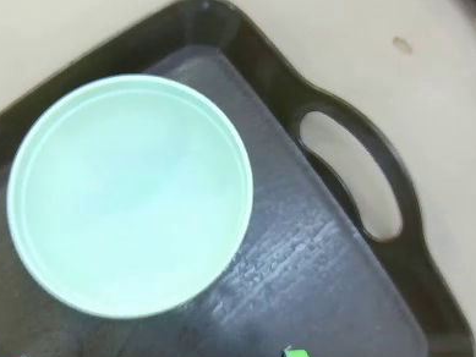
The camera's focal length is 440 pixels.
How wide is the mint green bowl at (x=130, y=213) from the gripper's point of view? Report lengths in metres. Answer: ~0.113 metres.
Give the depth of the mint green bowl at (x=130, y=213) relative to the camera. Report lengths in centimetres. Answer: ~21.3 centimetres.
